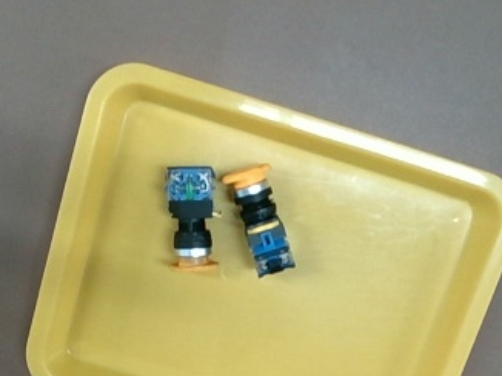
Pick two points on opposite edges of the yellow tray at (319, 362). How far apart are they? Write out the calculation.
True span ≈ 32.9 cm
Edge pixels: (59, 218), (471, 342)
Span in pixels = sqrt((471 - 59)^2 + (342 - 218)^2) = 430 px
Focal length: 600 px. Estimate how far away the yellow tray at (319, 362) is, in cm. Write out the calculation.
Depth = focal length * true span / span in pixels = 600 * 32.9 / 430 = 45.9 cm
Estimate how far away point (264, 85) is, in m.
0.451
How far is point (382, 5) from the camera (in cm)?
43.9
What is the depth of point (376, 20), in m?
0.441
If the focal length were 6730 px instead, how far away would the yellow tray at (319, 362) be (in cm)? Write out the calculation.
Depth = focal length * true span / span in pixels = 6730 * 32.9 / 430 = 514.9 cm
